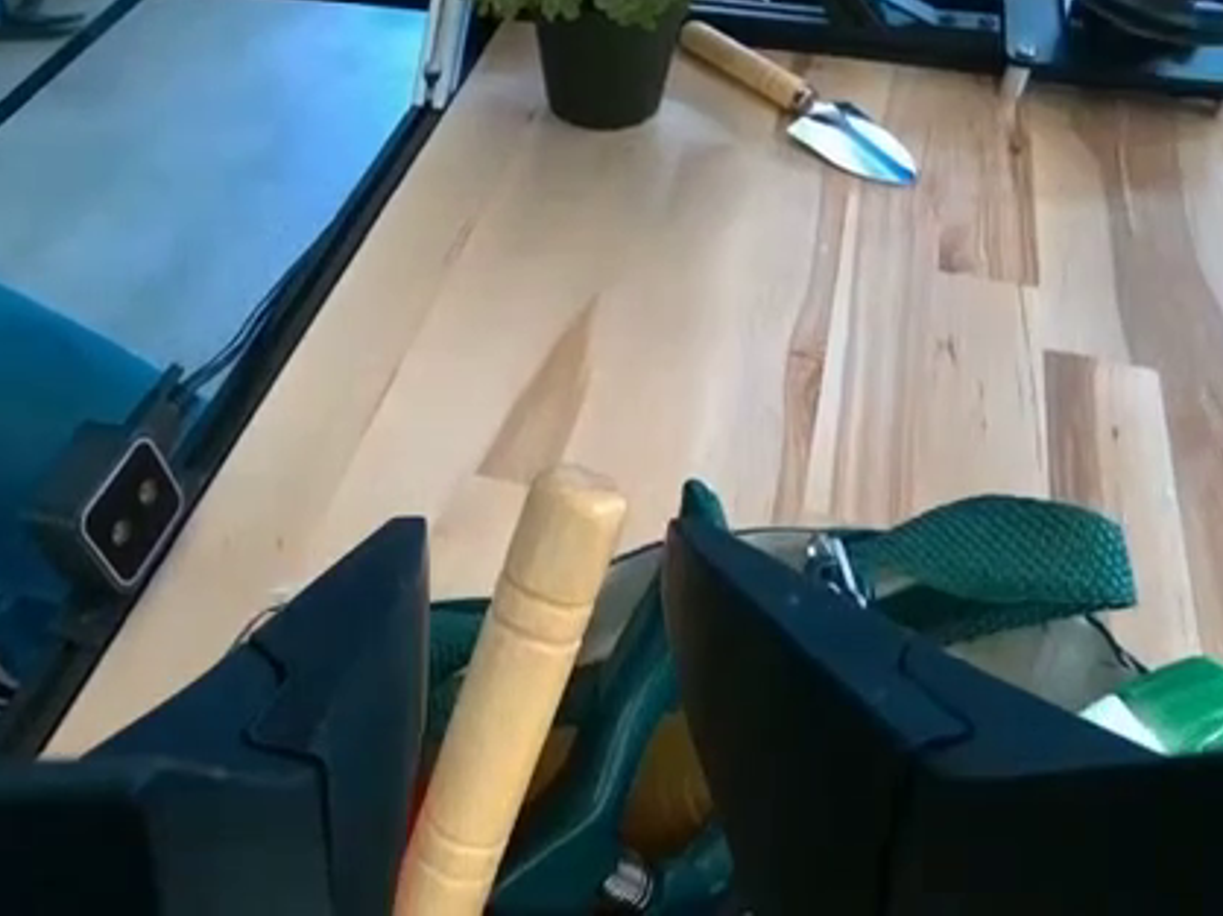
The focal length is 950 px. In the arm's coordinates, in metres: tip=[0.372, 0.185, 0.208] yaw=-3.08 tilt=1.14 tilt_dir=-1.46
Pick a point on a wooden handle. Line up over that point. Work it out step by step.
Wooden handle: pixel (513, 627)
Spot straight below the gripper: (584, 848)
Gap right in the image ≈ -0.009 m
Gap up in the image ≈ 0.017 m
Image right, in the arm's axes = (cos(yaw), sin(yaw)) = (cos(-3.08), sin(-3.08)) = (-0.998, -0.062)
Image up, in the arm's axes = (-sin(yaw), cos(yaw)) = (0.062, -0.998)
Move = gap right × image right + gap up × image up = -0.009 × (-0.998, -0.062) + 0.017 × (0.062, -0.998) = (0.010, -0.016) m
Target = tip + move = (0.372, 0.185) + (0.010, -0.016) = (0.382, 0.169) m
Length of the move = √(0.010² + (-0.016)²) = 0.019 m
Lined up to begin with (within 0.02 m)? 0.019 < 0.02, so yes
